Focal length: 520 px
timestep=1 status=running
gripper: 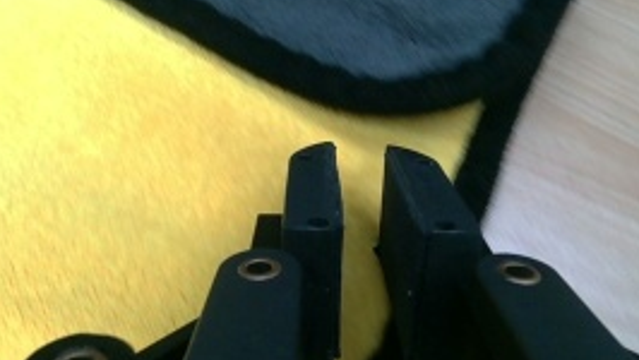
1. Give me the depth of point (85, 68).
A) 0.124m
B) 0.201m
A
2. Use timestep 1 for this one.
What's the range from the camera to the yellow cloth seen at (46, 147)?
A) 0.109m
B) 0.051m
A
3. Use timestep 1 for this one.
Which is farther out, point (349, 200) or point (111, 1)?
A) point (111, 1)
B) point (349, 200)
A
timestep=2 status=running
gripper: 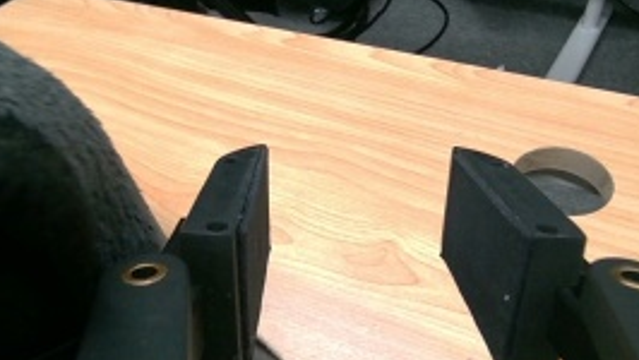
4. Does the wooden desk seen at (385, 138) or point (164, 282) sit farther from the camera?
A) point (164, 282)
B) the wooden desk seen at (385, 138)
B
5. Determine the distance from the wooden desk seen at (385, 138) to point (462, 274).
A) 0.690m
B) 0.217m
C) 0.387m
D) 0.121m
B
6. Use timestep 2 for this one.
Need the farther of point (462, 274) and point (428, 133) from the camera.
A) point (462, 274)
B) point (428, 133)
B
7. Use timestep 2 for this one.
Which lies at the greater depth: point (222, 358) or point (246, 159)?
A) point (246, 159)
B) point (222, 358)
A
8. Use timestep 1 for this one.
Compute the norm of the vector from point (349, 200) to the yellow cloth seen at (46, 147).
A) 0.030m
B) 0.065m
B
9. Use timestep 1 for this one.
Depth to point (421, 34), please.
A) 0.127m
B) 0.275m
A
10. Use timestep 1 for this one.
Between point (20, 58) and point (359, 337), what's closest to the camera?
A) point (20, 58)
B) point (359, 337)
B
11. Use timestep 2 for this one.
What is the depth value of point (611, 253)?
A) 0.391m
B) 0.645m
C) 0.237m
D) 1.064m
C
